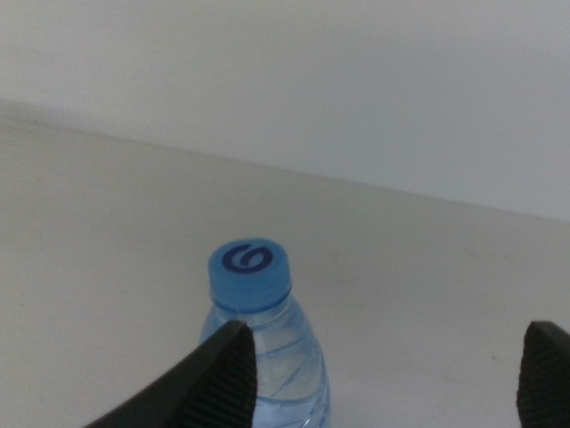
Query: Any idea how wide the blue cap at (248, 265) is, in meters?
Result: I'd say 0.031m.
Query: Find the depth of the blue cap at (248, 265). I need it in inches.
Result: Close to 8.4in.
